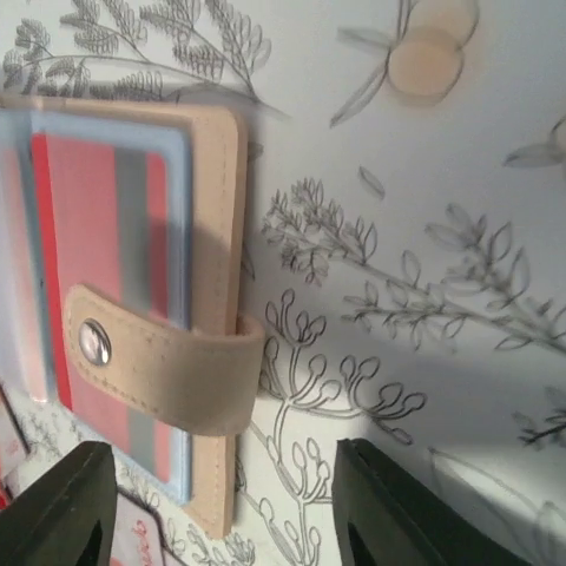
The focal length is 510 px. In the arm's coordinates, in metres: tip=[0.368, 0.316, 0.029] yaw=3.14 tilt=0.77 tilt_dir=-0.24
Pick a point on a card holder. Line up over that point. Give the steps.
Card holder: at (182, 374)
Going straight down, the gripper lands at: (288, 430)
Gap right in the image ≈ -0.010 m
Gap up in the image ≈ 0.017 m
Image right, in the arm's axes = (cos(yaw), sin(yaw)) = (cos(3.14), sin(3.14)) = (-1.000, 0.002)
Image up, in the arm's axes = (-sin(yaw), cos(yaw)) = (-0.002, -1.000)
Move = gap right * image right + gap up * image up = -0.010 * (-1.000, 0.002) + 0.017 * (-0.002, -1.000) = (0.010, -0.017) m
New position = tip + move = (0.368, 0.316) + (0.010, -0.017) = (0.378, 0.299) m
Length of the move = sqrt(0.010^2 + (-0.017)^2) = 0.01972 m
Lined up to begin with (within 0.02 m)? 0.01972 < 0.02, so yes
